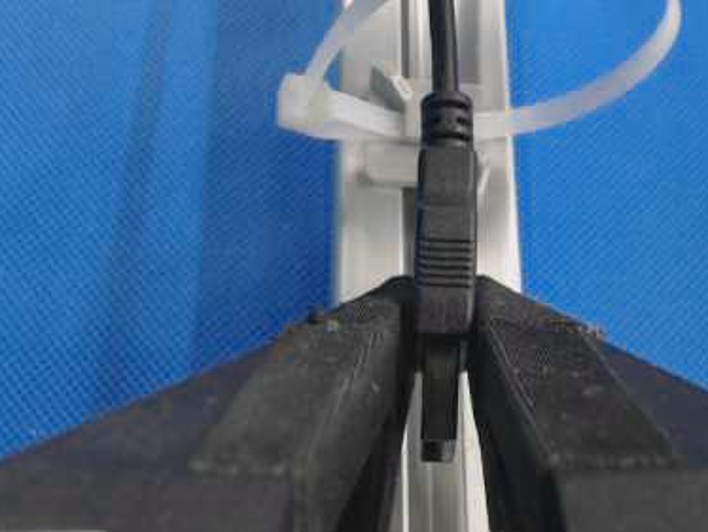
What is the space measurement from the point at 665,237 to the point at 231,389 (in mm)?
147

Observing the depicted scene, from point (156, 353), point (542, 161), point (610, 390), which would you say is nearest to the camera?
point (610, 390)

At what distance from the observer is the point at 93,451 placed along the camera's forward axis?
3.19 inches

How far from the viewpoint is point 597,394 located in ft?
0.31

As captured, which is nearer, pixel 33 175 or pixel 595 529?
pixel 595 529

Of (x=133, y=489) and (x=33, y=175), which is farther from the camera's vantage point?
(x=33, y=175)

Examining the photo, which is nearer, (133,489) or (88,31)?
(133,489)

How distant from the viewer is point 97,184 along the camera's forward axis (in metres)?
0.22

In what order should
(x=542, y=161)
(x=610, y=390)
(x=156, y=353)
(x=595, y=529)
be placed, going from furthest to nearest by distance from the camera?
(x=542, y=161) > (x=156, y=353) > (x=610, y=390) > (x=595, y=529)

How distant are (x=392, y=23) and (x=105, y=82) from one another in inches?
2.25

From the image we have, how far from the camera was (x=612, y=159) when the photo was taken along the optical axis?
234 millimetres

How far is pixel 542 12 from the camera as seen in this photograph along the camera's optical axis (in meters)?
0.25

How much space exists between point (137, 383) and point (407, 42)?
2.98 inches

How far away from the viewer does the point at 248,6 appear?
244mm

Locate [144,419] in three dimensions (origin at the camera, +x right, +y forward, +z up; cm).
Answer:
(-1.5, 8.9, -1.1)

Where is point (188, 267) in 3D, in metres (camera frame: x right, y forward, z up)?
(-0.029, 0.214, 0.000)

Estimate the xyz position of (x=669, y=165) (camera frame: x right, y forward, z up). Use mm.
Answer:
(62, 235, 20)

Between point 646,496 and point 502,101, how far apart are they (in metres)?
0.15

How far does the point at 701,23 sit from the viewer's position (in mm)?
253

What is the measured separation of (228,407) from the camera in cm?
9.2

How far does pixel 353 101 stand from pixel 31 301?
0.07 meters

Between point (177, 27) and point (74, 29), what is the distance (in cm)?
1.9

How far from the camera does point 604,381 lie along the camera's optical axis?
100 mm
